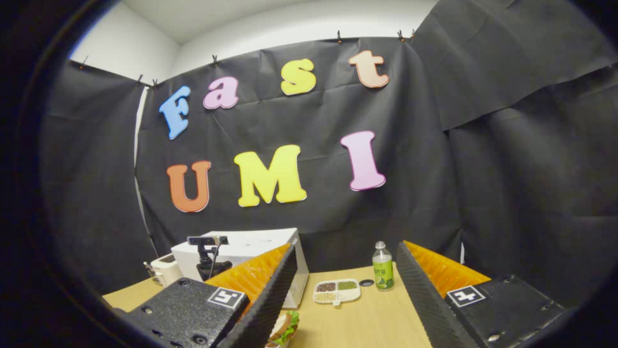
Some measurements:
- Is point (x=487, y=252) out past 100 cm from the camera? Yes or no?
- no
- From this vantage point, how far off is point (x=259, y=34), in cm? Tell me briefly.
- Along the camera's viewing axis, point (x=259, y=34) is 106.4 cm out.
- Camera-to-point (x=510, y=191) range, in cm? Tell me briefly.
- The camera sees point (x=510, y=191) at a depth of 42.2 cm.
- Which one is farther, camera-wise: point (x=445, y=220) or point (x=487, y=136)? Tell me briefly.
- Of point (x=445, y=220) and point (x=487, y=136), the one sitting further away is point (x=445, y=220).
